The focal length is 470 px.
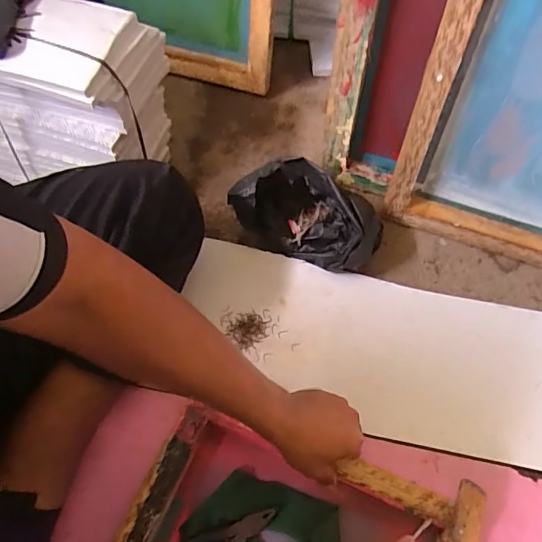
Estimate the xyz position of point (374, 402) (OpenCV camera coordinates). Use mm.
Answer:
(140, 178, 606)

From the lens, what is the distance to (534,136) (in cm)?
59.2

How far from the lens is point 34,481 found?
0.494 metres

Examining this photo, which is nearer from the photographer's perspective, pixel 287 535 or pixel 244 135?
pixel 287 535

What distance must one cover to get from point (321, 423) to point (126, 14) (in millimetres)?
559

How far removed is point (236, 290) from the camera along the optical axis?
681mm

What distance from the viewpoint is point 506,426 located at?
22.80 inches

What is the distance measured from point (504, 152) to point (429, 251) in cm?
17.6

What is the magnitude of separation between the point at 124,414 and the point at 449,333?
1.487 feet

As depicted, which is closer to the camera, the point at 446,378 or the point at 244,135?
the point at 446,378

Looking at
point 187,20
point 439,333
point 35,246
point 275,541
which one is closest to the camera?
point 35,246

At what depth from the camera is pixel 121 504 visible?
21.63 inches

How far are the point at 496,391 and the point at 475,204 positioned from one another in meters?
0.282

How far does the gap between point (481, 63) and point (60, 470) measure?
0.660 metres

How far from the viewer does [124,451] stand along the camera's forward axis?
0.568m

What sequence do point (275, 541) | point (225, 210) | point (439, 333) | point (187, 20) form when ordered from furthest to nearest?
point (187, 20) → point (225, 210) → point (439, 333) → point (275, 541)

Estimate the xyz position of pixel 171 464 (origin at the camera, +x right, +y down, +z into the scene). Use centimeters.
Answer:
(-11.6, 22.7, 53.1)

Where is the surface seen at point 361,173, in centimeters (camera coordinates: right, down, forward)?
(14.7, -15.2, 76.9)

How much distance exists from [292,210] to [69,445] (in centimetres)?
43.7

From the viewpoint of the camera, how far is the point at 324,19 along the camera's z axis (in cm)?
90.9

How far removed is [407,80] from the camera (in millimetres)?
727

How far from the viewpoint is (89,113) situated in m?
0.646

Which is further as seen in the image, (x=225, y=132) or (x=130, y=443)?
(x=225, y=132)
